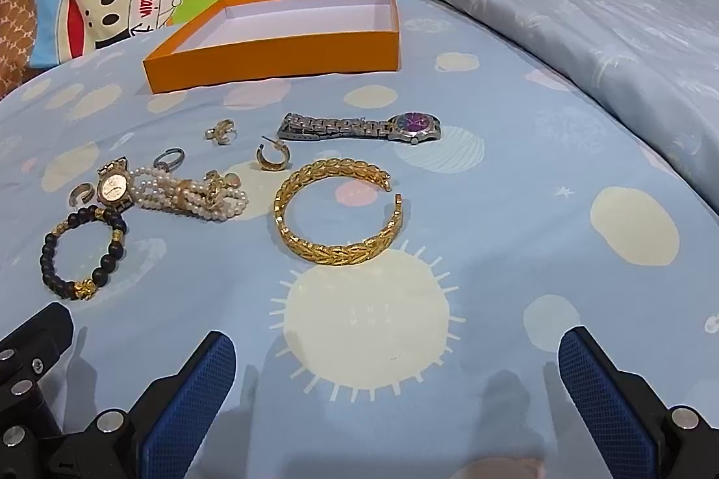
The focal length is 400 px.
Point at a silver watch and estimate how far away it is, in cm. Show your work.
Pixel: (412, 128)
Edges: (279, 128), (440, 128)
Apparent size = 440 − 279 = 161 px
Actual size ≈ 9.2 cm
Distance = focal length × actual size / apparent size = 400 × 9.2 / 161 = 22.9 cm
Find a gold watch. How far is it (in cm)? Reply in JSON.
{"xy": [115, 182], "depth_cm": 18.2}
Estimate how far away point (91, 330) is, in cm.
13.1
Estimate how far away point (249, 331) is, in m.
0.14
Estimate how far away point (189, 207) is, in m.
0.17
